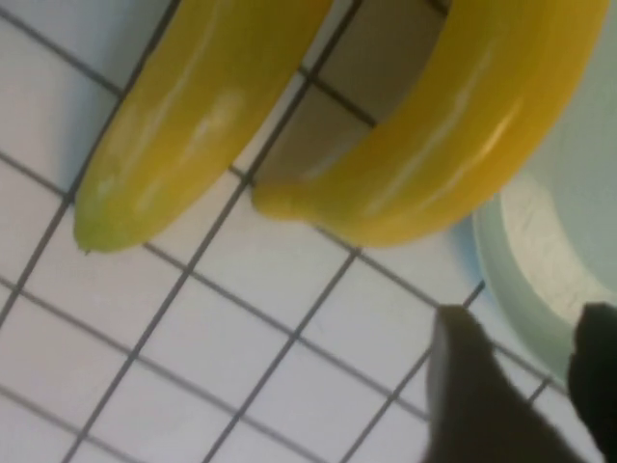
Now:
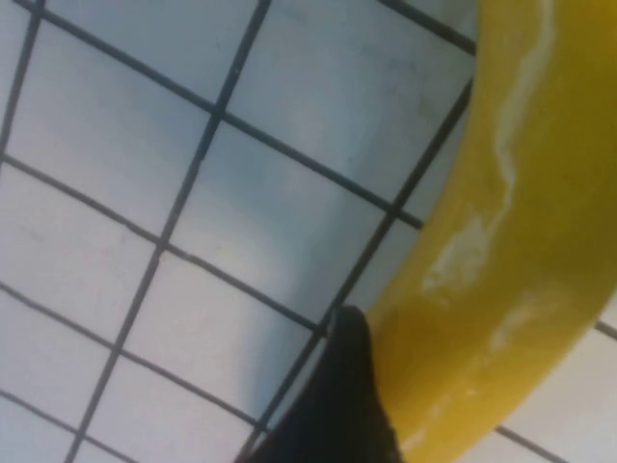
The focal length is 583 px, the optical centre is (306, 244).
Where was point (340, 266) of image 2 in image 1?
[141, 39]
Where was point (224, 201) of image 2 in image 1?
out of view
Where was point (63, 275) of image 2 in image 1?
out of view
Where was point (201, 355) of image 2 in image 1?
[17, 124]
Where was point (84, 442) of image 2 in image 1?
out of view
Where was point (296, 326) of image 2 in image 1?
[104, 95]
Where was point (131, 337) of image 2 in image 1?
out of view
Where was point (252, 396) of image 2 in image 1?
[63, 164]
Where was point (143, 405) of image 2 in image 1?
out of view
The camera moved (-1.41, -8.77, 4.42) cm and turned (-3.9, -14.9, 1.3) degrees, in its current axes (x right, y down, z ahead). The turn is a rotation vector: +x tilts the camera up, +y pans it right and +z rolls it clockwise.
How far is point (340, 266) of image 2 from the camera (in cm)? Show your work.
Match in image 1: (141, 39)
Lens distortion: small
Corrected for the turn = (141, 39) rotated by (3.9, 14.9, -1.3) degrees = (290, 4)
Parallax in y = 4 - 266 = -262 px
Pixels from centre = 4 - 244 = -240 px
Depth = (focal length * move down - pixels from centre * move ahead) / parallax = (583 * (-8.77) - (-240) * 4.42) / (-262) = (-5112.91 - (-1060.8)) / (-262) = -4052.11 / (-262) = 15.5 cm
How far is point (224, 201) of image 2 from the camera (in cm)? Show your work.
Match in image 1: out of view, so can't triangulate
Depth by eye: about 15.5 cm
